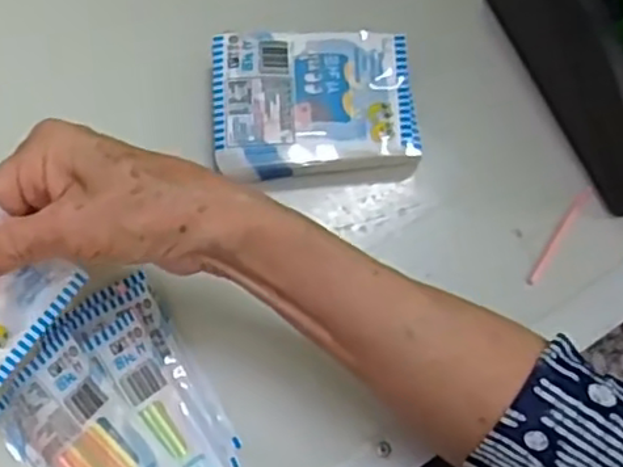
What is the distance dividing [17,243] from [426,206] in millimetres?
219

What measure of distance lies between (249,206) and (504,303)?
0.567 ft

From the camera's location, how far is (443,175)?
1.441 ft

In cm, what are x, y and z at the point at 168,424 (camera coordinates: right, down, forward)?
(-6.8, 9.1, 36.8)

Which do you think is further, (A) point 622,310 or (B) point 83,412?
(A) point 622,310

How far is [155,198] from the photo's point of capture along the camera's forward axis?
30.3cm

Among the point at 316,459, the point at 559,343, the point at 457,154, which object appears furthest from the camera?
the point at 457,154

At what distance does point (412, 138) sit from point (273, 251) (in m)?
0.136

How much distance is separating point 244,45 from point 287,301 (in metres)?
0.157

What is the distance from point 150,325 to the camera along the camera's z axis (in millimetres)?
387

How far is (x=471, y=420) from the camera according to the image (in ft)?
1.086

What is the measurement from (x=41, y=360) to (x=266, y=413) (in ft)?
0.385

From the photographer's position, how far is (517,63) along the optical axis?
17.74 inches

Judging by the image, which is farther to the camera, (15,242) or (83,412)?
(83,412)

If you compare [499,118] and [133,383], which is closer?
[133,383]

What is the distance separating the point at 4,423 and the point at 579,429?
0.267m

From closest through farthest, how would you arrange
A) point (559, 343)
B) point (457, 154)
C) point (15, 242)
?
point (15, 242), point (559, 343), point (457, 154)

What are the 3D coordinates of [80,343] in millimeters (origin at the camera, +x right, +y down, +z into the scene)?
(-114, 54, 379)

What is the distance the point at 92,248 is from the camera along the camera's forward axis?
306mm

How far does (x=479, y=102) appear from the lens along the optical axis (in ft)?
1.476

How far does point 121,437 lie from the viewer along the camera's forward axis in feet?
1.201

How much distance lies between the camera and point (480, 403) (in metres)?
0.323

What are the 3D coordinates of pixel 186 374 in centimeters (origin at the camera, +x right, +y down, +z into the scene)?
(-6.2, 7.0, 38.3)
